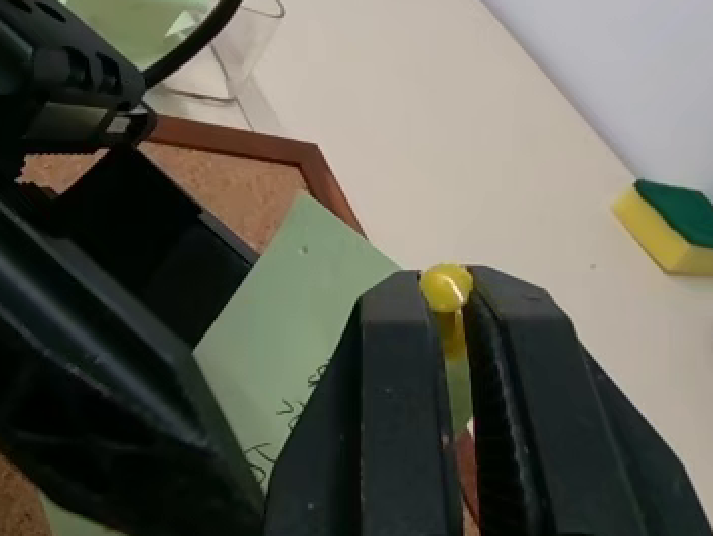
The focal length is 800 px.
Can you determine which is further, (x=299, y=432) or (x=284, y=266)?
(x=284, y=266)

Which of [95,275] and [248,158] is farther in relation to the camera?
[248,158]

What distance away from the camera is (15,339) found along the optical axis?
0.102 m

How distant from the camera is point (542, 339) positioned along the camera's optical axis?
0.242 feet

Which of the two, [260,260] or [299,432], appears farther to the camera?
[260,260]

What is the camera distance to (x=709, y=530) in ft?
0.209

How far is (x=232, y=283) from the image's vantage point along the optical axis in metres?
0.158

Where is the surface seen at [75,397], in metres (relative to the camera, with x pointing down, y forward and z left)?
(0.017, 0.102, 0.036)

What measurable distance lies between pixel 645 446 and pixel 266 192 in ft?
0.960

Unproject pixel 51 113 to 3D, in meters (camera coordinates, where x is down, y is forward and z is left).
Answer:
(-0.024, 0.124, 0.048)

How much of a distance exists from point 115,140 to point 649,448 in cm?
11.6

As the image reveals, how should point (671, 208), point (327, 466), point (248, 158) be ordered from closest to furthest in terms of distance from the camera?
1. point (327, 466)
2. point (248, 158)
3. point (671, 208)

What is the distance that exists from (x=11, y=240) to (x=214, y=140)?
9.87 inches

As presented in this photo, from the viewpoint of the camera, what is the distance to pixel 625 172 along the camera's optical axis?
2.170ft

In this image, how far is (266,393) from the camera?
119 mm

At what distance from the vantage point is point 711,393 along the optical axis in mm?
461

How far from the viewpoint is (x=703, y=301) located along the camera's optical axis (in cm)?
55.2

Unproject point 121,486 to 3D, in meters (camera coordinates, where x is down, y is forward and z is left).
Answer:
(0.029, 0.105, 0.031)

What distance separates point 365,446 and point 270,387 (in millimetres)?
57

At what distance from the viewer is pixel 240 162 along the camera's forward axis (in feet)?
1.170

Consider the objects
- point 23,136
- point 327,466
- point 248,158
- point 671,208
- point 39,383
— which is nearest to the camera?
point 327,466

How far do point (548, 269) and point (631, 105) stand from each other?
301 mm

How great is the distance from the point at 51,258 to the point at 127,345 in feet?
0.053
